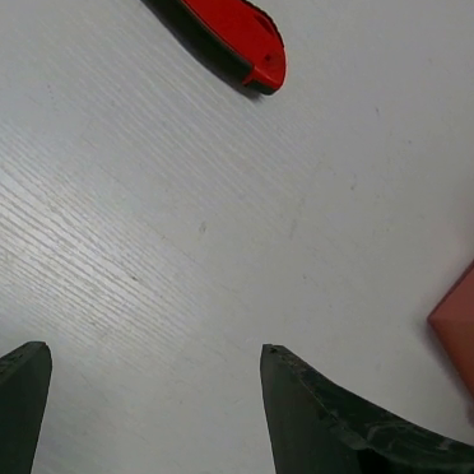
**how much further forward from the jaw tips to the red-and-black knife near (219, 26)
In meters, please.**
Close to 0.203 m.

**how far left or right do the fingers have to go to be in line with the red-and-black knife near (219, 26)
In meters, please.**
Around 0.030 m right.

